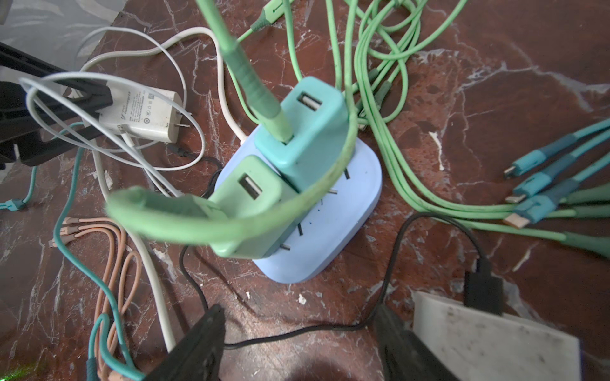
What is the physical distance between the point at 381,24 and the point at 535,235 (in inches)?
7.03

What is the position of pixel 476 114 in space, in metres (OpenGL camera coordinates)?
(0.118, 0.048, -0.142)

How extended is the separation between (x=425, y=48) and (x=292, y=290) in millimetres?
197

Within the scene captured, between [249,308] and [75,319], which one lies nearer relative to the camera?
[249,308]

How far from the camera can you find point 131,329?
189 millimetres

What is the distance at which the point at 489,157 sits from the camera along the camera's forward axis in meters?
0.133

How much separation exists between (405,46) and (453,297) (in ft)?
0.548

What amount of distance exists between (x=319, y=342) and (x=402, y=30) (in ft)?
0.746

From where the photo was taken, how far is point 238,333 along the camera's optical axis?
157 mm

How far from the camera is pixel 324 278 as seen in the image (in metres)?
0.147

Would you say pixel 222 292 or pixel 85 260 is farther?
pixel 85 260

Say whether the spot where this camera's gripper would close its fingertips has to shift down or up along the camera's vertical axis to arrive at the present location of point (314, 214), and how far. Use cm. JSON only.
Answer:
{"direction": "up", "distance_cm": 3.8}

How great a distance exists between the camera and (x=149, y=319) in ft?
0.610

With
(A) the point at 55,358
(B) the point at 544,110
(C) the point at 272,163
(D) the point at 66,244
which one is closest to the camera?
(C) the point at 272,163

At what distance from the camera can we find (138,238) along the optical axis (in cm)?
20.8

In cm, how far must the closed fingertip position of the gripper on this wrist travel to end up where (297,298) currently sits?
5.9

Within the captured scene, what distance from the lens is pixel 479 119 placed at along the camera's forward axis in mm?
141

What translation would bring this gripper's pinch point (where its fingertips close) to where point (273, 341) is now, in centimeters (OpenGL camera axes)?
(-1.4, -3.8, -4.2)

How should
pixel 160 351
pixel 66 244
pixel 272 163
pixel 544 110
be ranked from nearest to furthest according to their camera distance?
pixel 272 163 < pixel 544 110 < pixel 160 351 < pixel 66 244

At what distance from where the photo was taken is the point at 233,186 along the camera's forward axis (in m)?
0.095

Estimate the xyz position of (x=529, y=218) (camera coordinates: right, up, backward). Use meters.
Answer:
(0.120, -0.013, -0.111)

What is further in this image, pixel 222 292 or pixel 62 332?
pixel 62 332

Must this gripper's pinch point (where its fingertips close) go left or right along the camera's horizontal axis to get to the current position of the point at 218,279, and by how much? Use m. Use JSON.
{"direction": "left", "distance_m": 0.062}

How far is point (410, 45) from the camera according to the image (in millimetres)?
165

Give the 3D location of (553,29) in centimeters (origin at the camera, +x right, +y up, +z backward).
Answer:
(16.6, 9.8, -14.0)

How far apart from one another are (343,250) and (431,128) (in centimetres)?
10.0
